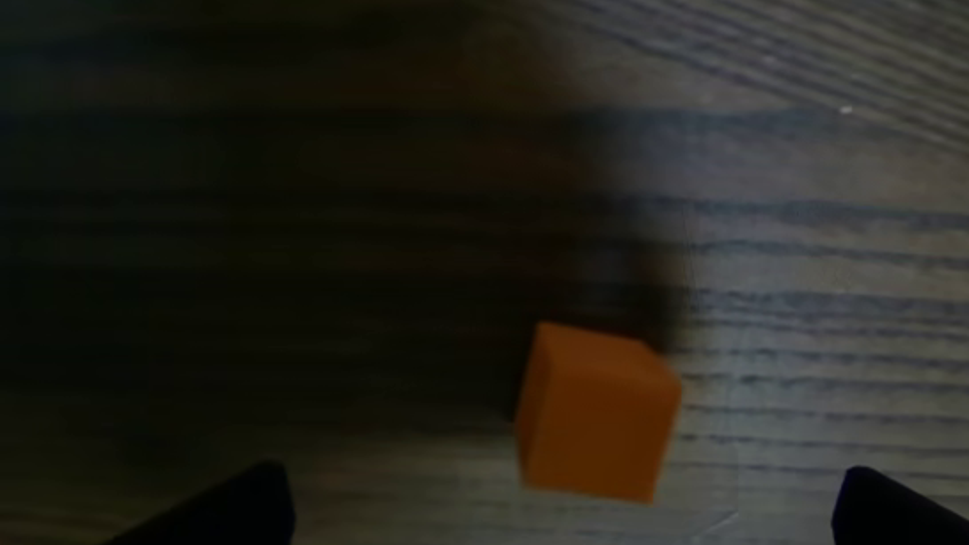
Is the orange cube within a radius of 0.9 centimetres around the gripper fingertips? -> No
